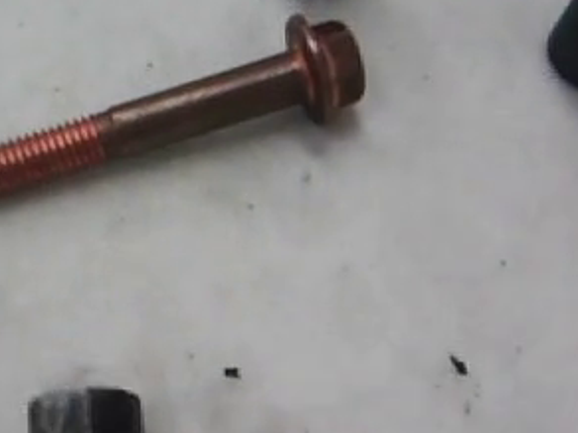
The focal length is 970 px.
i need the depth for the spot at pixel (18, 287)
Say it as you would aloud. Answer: Sixteen centimetres.
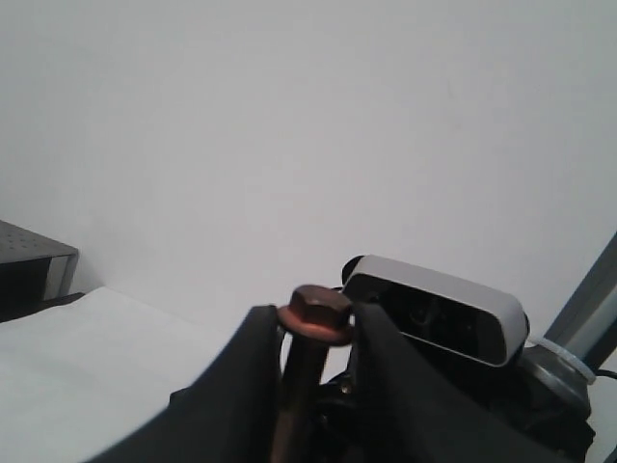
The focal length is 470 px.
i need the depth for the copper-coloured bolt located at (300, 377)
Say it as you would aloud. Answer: Eleven centimetres.
